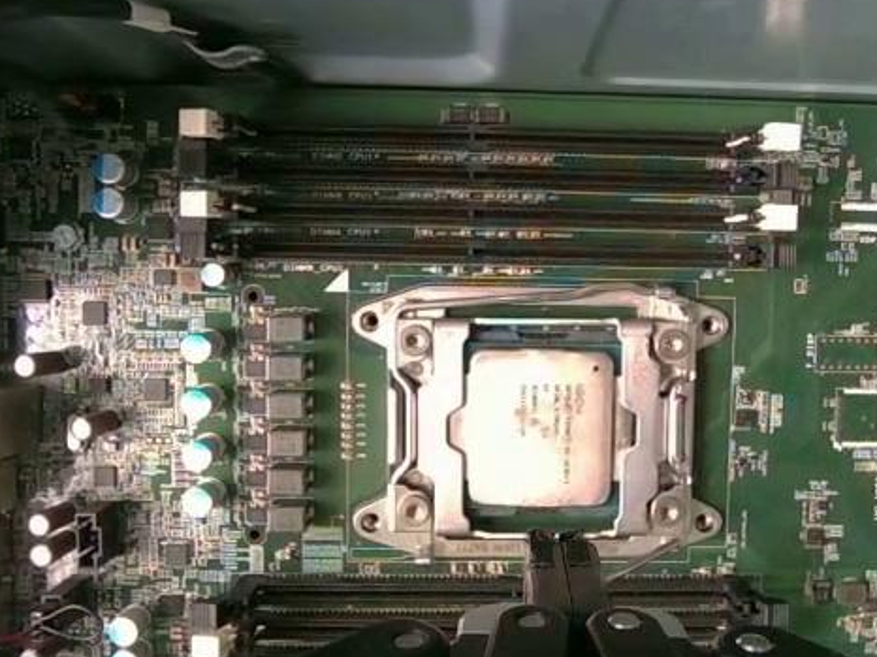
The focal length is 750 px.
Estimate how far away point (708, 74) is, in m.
0.193
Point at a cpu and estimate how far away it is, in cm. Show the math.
Position in the image: (544, 426)
Endpoints: (450, 428), (612, 428)
Apparent size = 612 - 450 = 162 px
Physical size ≈ 4.4 cm
Distance from the camera = focal length · physical size / apparent size = 750 · 4.4 / 162 = 20.4 cm
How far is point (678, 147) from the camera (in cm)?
20.4
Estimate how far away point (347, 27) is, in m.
0.170
